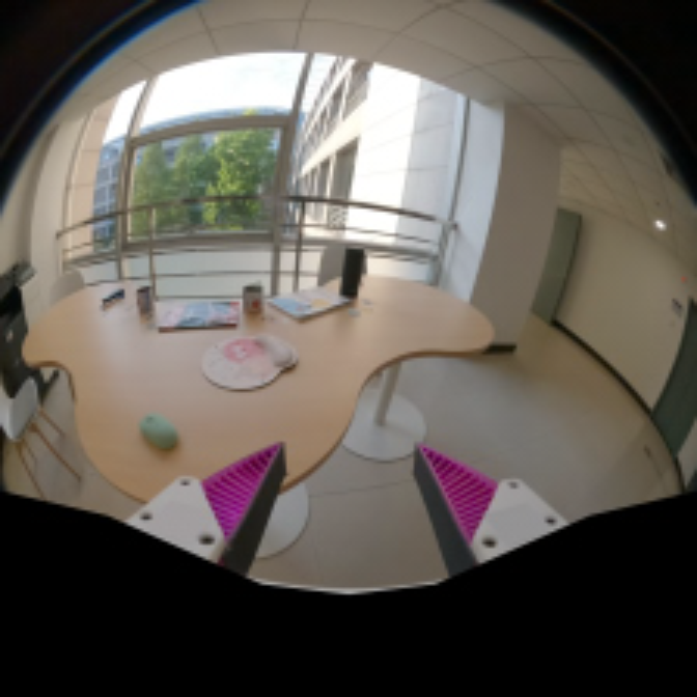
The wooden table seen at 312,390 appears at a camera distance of 61.0 cm.
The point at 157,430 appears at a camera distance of 38.5 cm.
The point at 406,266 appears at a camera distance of 257.7 cm.
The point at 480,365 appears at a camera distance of 232.3 cm.
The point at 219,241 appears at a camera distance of 197.4 cm.
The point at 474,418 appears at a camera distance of 168.9 cm.
